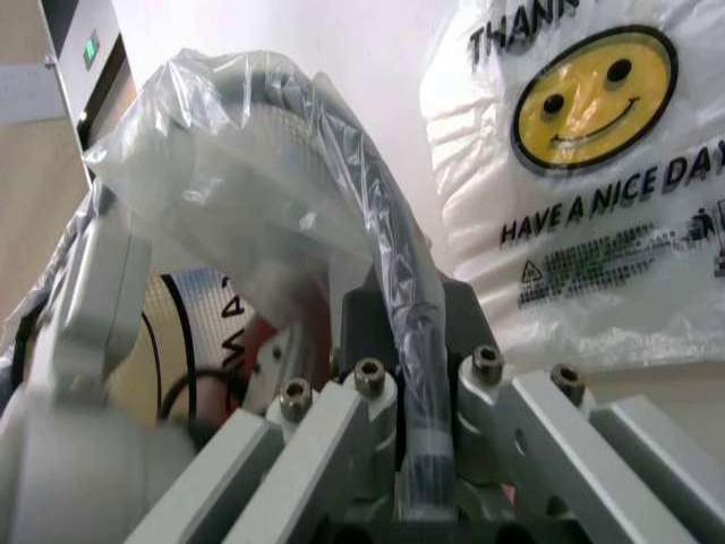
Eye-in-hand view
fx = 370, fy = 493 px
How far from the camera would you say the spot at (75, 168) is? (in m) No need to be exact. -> about 1.63 m
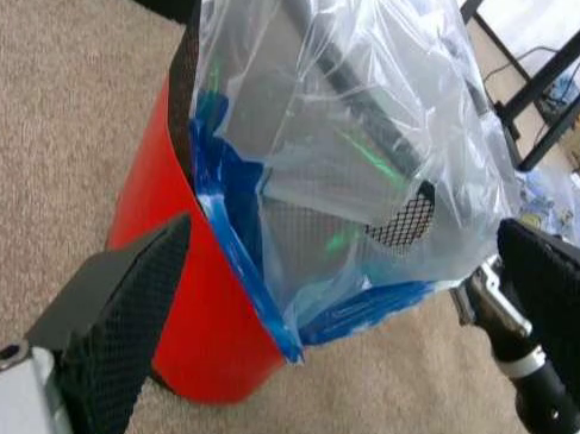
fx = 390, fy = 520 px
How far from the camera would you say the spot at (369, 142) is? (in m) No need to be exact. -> about 0.15 m
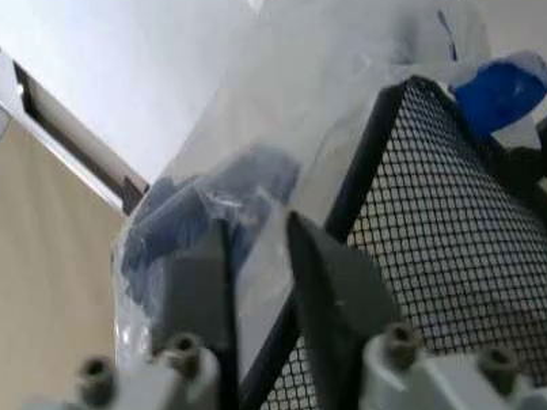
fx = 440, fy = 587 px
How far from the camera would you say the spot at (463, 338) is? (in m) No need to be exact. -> about 0.18 m
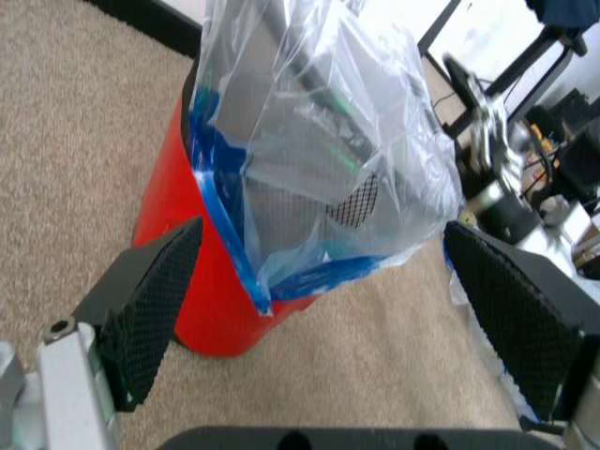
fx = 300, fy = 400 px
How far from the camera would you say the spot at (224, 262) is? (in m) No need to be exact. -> about 0.23 m
